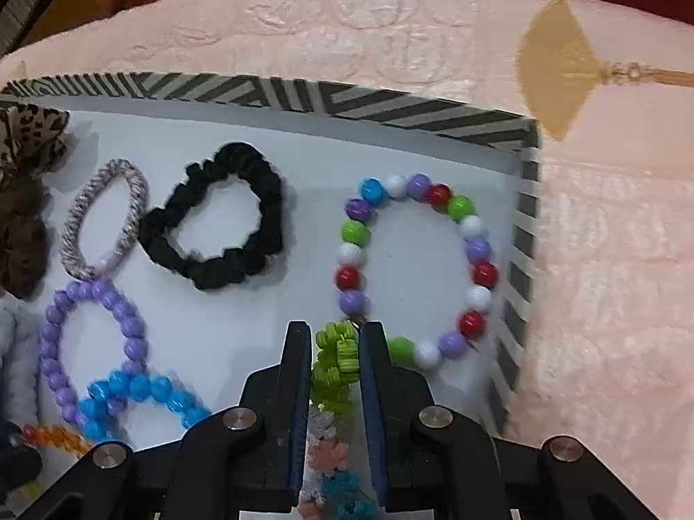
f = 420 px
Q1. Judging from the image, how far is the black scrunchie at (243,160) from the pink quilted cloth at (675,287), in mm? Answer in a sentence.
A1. The distance separating the black scrunchie at (243,160) and the pink quilted cloth at (675,287) is roughly 186 mm.

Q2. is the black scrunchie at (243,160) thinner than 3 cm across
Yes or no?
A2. no

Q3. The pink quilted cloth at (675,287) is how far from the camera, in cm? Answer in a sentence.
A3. Measured from the camera, the pink quilted cloth at (675,287) is 12.6 cm away.

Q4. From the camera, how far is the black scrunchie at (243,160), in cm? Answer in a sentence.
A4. The black scrunchie at (243,160) sits 16.9 cm from the camera.

